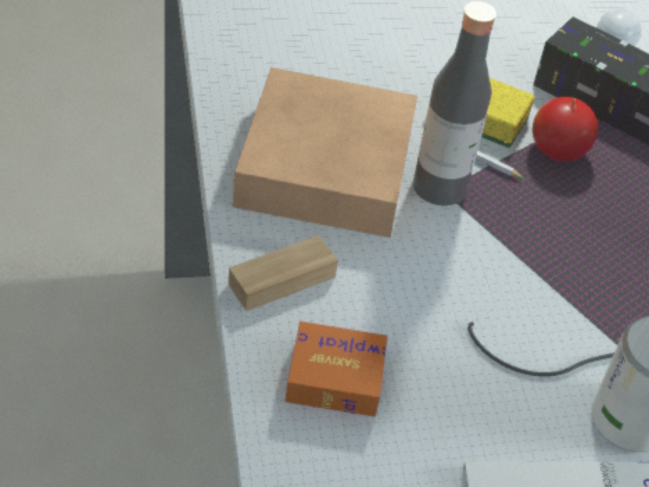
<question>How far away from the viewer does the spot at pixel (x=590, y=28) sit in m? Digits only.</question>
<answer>1.38</answer>
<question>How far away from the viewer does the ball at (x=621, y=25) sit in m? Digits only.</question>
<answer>1.42</answer>
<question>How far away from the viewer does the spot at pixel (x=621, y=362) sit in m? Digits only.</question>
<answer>0.99</answer>
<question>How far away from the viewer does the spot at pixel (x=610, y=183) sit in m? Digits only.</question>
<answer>1.29</answer>
